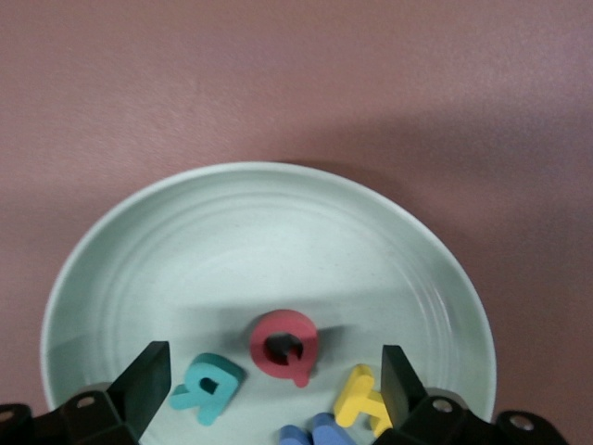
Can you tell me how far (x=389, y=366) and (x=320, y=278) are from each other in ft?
0.163

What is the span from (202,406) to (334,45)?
18.0 cm

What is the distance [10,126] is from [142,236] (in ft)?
0.268

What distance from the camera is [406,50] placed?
0.149 meters

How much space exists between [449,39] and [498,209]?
0.076 meters

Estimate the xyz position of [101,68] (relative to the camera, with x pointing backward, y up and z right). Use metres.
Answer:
(-0.158, 0.070, -0.088)

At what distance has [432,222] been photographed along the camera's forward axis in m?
0.165

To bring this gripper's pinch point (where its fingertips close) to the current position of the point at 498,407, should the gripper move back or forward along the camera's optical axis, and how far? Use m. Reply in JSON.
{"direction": "forward", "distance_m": 0.019}

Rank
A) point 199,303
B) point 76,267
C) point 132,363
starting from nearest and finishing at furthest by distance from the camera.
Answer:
point 132,363 < point 76,267 < point 199,303

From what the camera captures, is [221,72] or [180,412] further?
[180,412]

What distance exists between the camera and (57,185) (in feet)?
0.559

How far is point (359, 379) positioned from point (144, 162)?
144mm

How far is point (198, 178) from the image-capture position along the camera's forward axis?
141 mm

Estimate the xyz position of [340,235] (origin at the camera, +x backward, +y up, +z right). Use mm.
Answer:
(-160, -4, 18)

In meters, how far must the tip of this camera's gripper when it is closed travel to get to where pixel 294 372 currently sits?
0.011

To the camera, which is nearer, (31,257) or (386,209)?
(386,209)

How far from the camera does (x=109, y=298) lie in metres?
0.169

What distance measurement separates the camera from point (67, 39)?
15.6 centimetres

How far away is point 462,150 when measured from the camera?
0.157 meters

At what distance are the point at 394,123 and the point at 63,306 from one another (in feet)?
0.540

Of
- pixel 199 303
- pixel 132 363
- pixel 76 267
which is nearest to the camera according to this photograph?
pixel 132 363

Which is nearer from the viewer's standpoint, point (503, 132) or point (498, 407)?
point (503, 132)

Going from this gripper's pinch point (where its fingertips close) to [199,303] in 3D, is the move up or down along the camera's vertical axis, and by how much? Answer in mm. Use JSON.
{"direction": "up", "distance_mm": 25}

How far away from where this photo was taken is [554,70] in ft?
0.486

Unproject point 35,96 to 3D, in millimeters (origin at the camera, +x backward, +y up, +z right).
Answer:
(-162, 59, -120)

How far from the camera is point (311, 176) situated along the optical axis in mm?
136

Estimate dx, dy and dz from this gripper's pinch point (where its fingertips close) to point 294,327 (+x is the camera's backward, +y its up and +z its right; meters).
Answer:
(-0.001, 0.016, 0.008)
